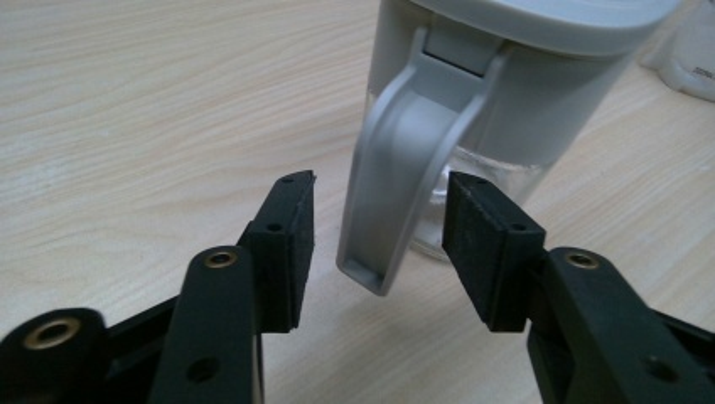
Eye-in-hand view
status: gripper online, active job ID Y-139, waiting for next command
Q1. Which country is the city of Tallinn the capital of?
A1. Tallinn is the capital of Estonia.

Q2. How far apart, point to point, are the surface at 582,64 and the handle at 405,160? Use millimeters.
A2. Somewhere around 49 mm.

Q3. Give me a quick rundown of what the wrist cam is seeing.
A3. A two-fingered black gripper is open around the grey handle of a clear container with a grey top. The container is on a light wood-look surface, and part of another pale object shows at the right edge.

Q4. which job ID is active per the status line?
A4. Job ID Y-139

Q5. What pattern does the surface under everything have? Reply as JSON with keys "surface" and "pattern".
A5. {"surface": "tabletop", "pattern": "wood grain"}

Q6. distance between the surface at 93,101 and the surface at 559,125? Use millimeters.
A6. approx 241 mm

Q7. For this photo, is the surface at 559,125 or the surface at 93,101 closer to the camera?
A7. The surface at 559,125, it seems.

